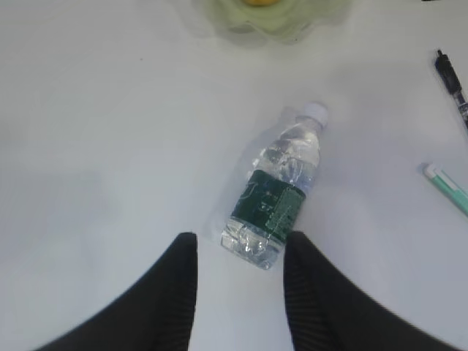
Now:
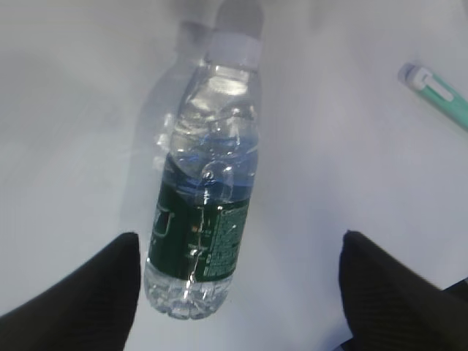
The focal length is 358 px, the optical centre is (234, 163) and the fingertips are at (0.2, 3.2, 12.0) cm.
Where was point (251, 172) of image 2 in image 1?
[310, 178]
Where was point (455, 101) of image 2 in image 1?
[457, 191]
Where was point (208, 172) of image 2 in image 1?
[284, 165]
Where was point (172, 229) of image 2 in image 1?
[253, 193]
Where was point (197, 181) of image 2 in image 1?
[276, 169]
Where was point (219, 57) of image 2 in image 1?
[305, 114]
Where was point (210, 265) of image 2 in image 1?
[271, 220]
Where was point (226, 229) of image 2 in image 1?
[286, 201]
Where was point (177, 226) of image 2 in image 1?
[257, 191]
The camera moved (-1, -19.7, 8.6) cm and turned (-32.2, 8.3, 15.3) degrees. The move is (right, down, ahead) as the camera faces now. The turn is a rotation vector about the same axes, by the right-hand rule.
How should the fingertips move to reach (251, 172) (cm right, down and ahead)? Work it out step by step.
Match in image 1: (310, 178)
Lens distortion: small
Without the rotation = (310, 178) rotated by (32.2, -8.3, -15.3) degrees = (236, -56)
Shift in y = -56 − 172 = -228 px
Pixels from centre = -56 − 163 = -219 px
Depth = (focal length × move down − pixels from centre × move ahead) ÷ shift = (358 × (-19.7) − (-219) × 8.6) ÷ (-228) = (-7052.6 − (-1883.4)) ÷ (-228) = -5169.2 ÷ (-228) = 22.7 cm
Right of the camera = (x − centre x) × depth ÷ focal length = (251 − 234) × 22.7 ÷ 358 = 1.1 cm
Down from the camera = (y − centre y) × depth ÷ focal length = (172 − 163) × 22.7 ÷ 358 = 0.6 cm
Offset = (right, down, depth) − fingertips = (1.1, 0.6, 22.7) − (0.2, 3.2, 12.0) = (0.9, -2.6, 10.7) cm
Between the fingers? no
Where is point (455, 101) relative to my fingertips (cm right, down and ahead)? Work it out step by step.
Match in image 1: (457, 191)
Lens distortion: small
Without the rotation = (457, 191) rotated by (32.2, -8.3, -15.3) degrees = (391, -79)
Shift in y = -79 − 101 = -180 px
Pixels from centre = -79 − 163 = -242 px
Depth = (focal length × move down − pixels from centre × move ahead) ÷ shift = (358 × (-19.7) − (-242) × 8.6) ÷ (-180) = (-7052.6 − (-2081.2)) ÷ (-180) = -4971.4 ÷ (-180) = 27.6 cm
Right of the camera ≈ 16.8 cm
Down from the camera ≈ -4.7 cm
Offset = (right, down, depth) − fingertips = (16.8, -4.7, 27.6) − (0.2, 3.2, 12.0) = (16.6, -7.9, 15.6) cm
Between the fingers? no
